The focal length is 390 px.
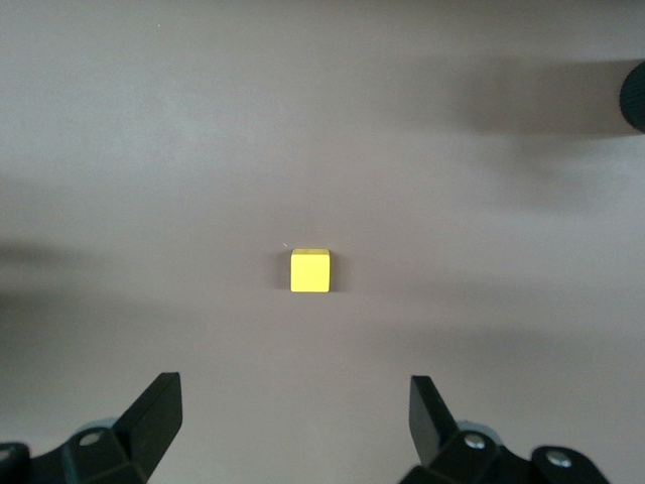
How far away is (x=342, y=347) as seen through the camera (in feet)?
1.876

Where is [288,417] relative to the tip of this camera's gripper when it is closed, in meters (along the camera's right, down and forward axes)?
(-0.044, 0.205, 0.426)

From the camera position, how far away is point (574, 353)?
0.565 m

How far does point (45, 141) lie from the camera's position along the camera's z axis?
0.537 metres

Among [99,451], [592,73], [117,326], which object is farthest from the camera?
[117,326]

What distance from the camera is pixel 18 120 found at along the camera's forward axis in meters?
0.533

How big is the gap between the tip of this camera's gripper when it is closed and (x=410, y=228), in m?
0.410

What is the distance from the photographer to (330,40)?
50.9 cm

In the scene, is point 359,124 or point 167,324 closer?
point 359,124

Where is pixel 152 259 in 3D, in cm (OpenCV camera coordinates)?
(-24.8, 2.3, 55.8)

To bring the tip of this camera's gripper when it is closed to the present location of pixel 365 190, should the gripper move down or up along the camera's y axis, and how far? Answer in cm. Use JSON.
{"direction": "up", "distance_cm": 13.3}

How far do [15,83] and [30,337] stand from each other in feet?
1.192

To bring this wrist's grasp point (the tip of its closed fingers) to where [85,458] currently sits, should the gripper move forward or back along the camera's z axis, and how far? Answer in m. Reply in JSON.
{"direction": "back", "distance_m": 0.062}

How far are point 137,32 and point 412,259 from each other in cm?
48.1

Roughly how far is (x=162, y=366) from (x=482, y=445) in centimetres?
57.4

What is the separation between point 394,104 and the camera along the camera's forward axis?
519 mm

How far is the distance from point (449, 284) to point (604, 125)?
29.5 centimetres

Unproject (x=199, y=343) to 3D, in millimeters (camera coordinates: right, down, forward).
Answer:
(-187, 148, 576)

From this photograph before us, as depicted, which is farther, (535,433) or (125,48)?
(535,433)

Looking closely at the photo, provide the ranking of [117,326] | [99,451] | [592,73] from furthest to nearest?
1. [117,326]
2. [592,73]
3. [99,451]

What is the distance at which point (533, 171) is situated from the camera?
0.528 meters

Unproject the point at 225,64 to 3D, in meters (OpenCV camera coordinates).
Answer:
(-0.133, -0.239, 0.516)

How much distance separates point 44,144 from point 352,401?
0.573m

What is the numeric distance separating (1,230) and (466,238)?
663 mm

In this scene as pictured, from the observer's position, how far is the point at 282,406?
588 millimetres

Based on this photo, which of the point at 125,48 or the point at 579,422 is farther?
the point at 579,422

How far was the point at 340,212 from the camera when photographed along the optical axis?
543mm
